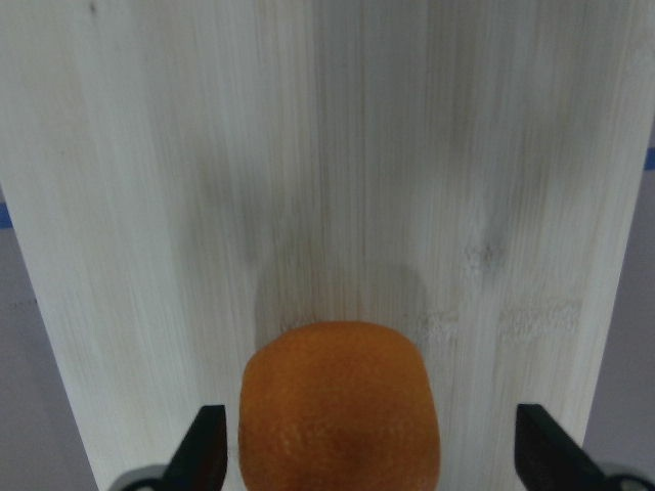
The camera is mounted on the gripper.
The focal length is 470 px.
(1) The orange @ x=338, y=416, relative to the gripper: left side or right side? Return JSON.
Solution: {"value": "left"}
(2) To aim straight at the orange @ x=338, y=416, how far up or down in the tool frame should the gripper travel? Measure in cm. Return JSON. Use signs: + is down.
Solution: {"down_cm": -0.9}
